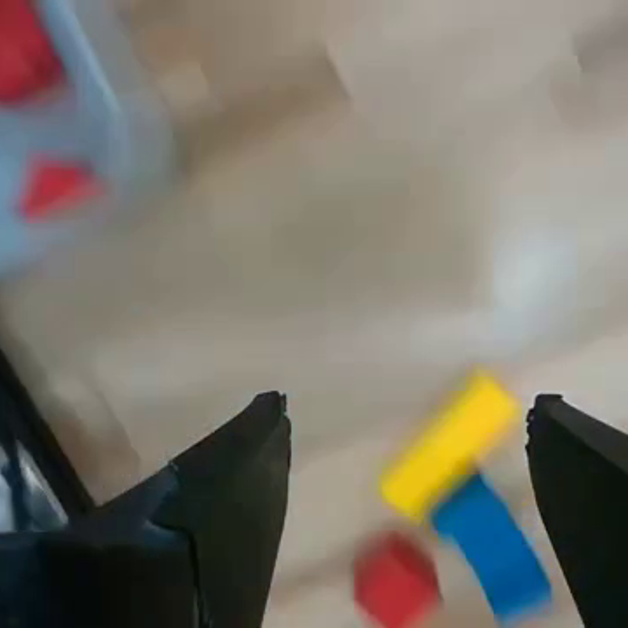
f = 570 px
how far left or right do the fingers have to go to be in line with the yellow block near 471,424 Around 4.1 centimeters right.
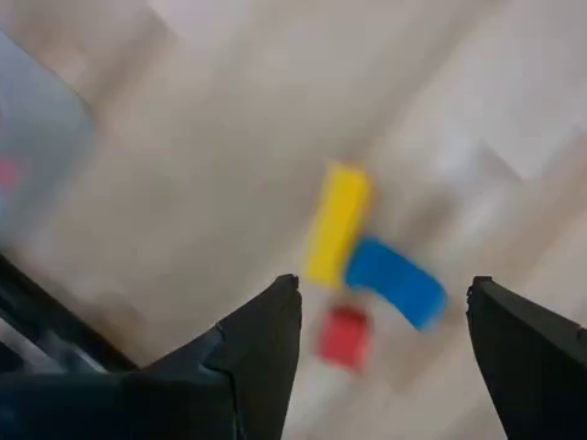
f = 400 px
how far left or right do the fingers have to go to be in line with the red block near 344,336 Around 1.4 centimeters left.
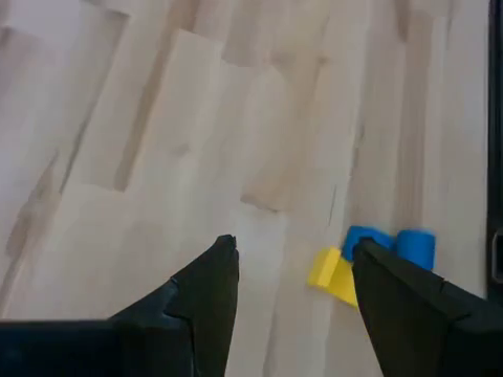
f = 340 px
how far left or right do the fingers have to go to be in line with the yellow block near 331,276 Around 3.9 centimeters right.
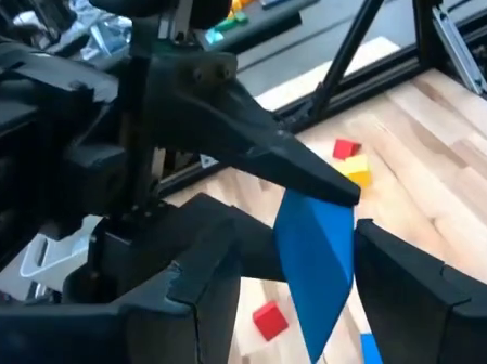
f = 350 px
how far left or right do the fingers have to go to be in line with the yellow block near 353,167 Around 10.8 centimeters right.
